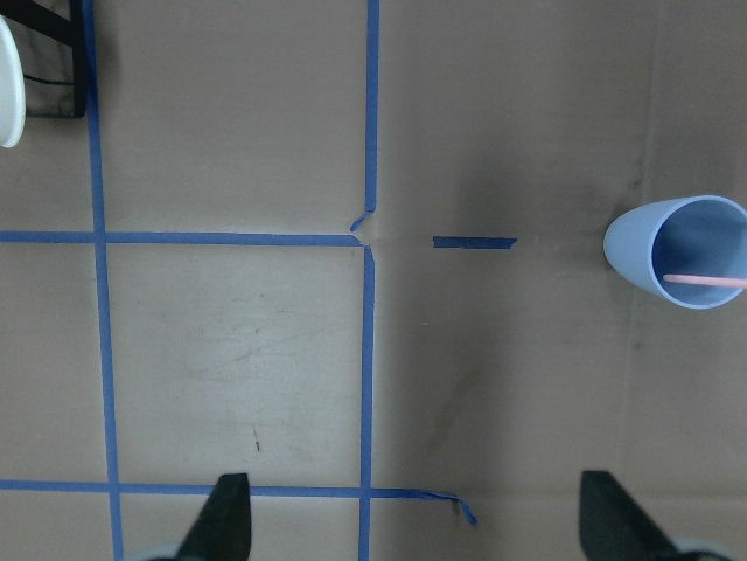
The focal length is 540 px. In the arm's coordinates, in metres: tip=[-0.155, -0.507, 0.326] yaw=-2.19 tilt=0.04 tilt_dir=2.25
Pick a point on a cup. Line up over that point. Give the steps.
Cup: at (677, 251)
Going straight down, the gripper lands at: (394, 294)
Gap right in the image: about 0.241 m
Gap up in the image: about 0.038 m
Image right, in the arm's axes = (cos(yaw), sin(yaw)) = (cos(-2.19), sin(-2.19)) = (-0.580, -0.814)
Image up, in the arm's axes = (-sin(yaw), cos(yaw)) = (0.814, -0.580)
Move = gap right * image right + gap up * image up = 0.241 * (-0.580, -0.814) + 0.038 * (0.814, -0.580) = (-0.109, -0.218) m
Goal = tip + move = (-0.155, -0.507) + (-0.109, -0.218) = (-0.264, -0.725) m
Distance to move = sqrt((-0.109)^2 + (-0.218)^2) = 0.244 m
Lined up before moving (within 0.02 m)? 0.244 >= 0.02, so no
